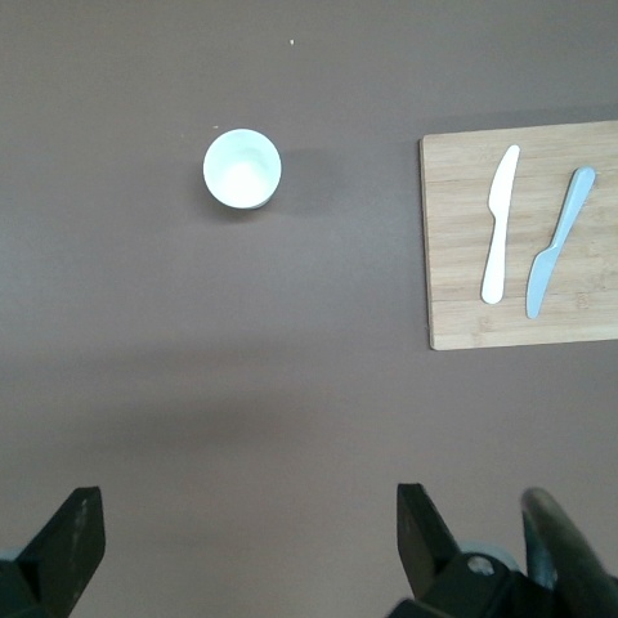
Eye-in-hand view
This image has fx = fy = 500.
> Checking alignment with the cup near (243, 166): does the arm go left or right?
left
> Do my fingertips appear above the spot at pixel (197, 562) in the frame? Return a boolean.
true
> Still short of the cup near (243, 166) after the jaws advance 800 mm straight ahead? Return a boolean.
false
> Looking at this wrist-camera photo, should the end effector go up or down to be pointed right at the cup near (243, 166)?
up
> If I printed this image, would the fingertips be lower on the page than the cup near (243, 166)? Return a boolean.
true
